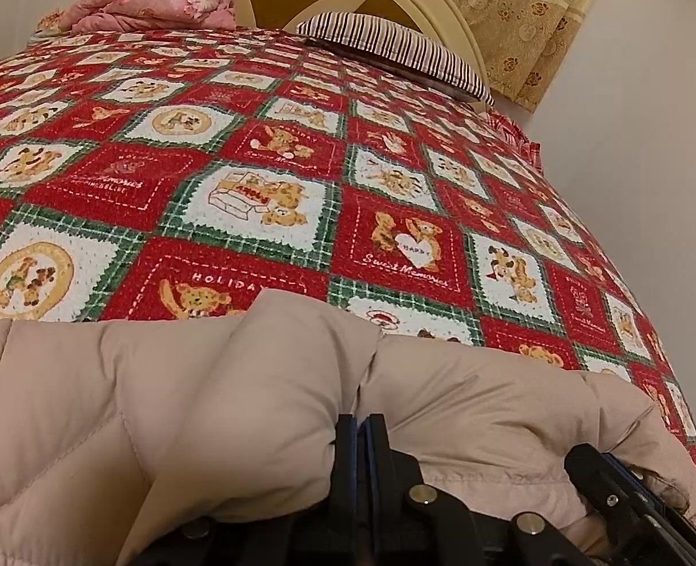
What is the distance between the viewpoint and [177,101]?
0.283 meters

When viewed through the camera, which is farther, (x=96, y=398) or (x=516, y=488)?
(x=516, y=488)

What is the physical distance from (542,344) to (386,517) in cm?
19.0

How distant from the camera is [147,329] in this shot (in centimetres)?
9.4

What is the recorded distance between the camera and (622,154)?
1.221 meters

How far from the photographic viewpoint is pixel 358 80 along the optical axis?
2.134 feet

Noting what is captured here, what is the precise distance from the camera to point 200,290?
0.464 feet

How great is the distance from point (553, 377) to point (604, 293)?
0.887ft

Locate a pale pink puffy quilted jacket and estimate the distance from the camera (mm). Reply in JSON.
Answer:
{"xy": [119, 426], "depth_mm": 72}

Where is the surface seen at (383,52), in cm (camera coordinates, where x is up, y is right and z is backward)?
(70.5, 10.3, -89.9)

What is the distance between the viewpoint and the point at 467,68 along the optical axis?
93.7 cm

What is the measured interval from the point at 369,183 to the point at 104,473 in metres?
0.252

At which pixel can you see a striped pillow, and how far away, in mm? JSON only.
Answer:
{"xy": [394, 48], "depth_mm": 896}

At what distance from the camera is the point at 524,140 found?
1257 millimetres

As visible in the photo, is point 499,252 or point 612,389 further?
point 499,252

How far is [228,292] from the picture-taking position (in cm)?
14.7

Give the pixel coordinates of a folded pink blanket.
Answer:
(159, 5)

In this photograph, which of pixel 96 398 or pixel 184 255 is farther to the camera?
pixel 184 255

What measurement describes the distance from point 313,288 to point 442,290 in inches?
3.19

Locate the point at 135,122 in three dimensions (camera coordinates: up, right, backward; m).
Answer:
(0.140, -0.174, -0.231)

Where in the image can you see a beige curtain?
(519,8)
